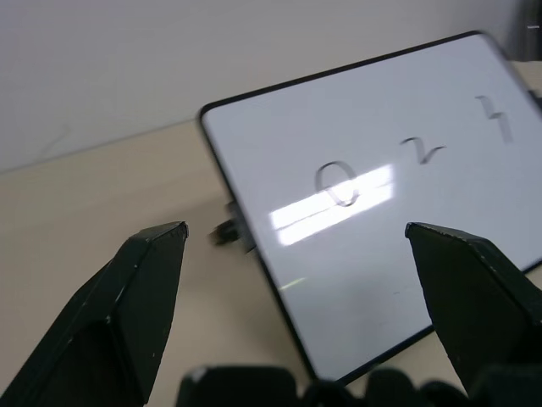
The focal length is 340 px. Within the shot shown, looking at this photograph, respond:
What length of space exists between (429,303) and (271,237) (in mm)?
120

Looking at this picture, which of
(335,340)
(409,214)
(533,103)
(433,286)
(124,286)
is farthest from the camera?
(533,103)

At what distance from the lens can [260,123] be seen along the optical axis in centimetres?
22.6

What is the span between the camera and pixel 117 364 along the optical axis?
6.4 cm

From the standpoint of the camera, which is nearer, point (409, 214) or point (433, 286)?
point (433, 286)

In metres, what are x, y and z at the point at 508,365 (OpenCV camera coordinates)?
(0.047, 0.030, 0.063)

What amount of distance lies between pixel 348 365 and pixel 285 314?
0.150 feet

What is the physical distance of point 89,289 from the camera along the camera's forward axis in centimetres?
6.4

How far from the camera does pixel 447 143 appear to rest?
0.24 meters

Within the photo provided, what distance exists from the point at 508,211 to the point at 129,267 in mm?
262

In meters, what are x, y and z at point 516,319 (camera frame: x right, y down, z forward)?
(0.047, 0.021, 0.061)

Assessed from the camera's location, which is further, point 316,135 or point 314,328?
point 316,135

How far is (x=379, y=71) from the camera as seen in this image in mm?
256

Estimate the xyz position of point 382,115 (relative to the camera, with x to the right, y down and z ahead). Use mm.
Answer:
(85, -68, 243)

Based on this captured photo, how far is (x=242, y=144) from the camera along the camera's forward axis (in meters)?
0.22

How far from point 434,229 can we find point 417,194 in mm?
149

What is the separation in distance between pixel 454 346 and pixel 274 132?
0.569ft

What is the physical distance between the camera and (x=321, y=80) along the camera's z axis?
0.24m

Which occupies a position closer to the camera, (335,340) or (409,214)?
(335,340)

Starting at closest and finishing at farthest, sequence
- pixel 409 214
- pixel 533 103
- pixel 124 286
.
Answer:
pixel 124 286 → pixel 409 214 → pixel 533 103

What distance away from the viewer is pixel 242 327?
0.780 ft

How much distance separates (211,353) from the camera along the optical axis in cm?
22.6

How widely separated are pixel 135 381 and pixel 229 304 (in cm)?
19.2
